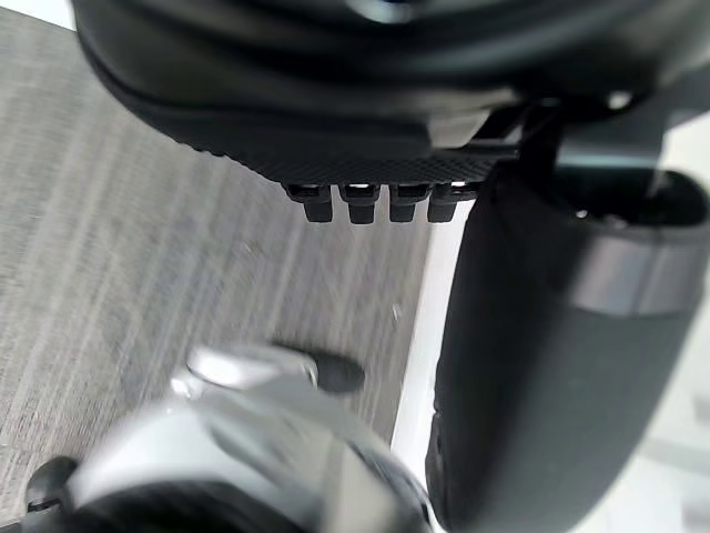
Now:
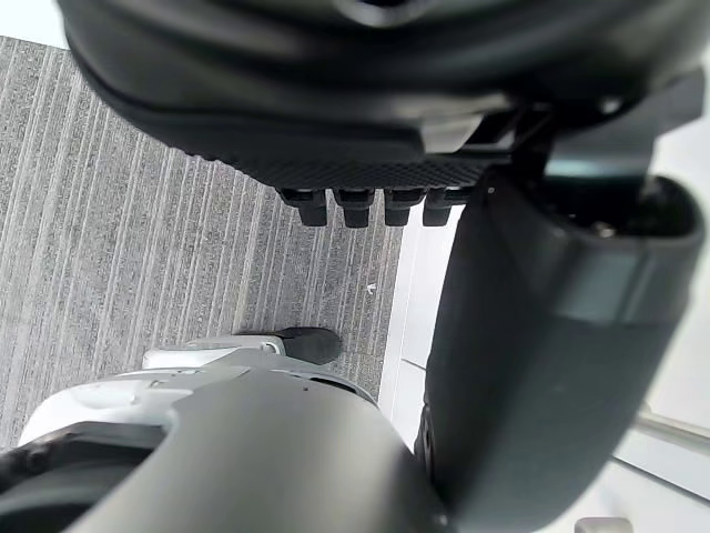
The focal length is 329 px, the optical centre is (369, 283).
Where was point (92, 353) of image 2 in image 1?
[119, 352]
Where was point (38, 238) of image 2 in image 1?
[76, 228]
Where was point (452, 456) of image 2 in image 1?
on the gripper
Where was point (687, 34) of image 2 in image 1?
on the gripper
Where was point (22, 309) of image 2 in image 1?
[51, 299]
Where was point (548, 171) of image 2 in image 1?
moved
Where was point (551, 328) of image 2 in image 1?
on the gripper
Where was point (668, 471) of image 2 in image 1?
out of view
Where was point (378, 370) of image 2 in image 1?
[397, 391]
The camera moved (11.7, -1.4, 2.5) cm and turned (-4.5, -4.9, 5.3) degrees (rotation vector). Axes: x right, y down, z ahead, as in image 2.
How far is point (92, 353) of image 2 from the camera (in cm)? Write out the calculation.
Same point in image 1: (119, 352)
Lens distortion: small
With the camera's turn undone = (119, 352) rotated by (4.5, 4.9, -5.3) degrees = (170, 342)
Shift in x = 170 - 92 = 78 px
Pixels from centre = 170 - 369 = -199 px
Depth = (focal length × move right - pixels from centre × move ahead) / shift = (329 × 11.7 - (-199) × 2.5) / 78 = (3849.3 - (-497.5)) / 78 = 4346.8 / 78 = 55.7 cm
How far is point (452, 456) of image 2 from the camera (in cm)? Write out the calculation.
Same point in image 1: it moves with the camera, so can't triangulate
Depth ≈ 6.8 cm
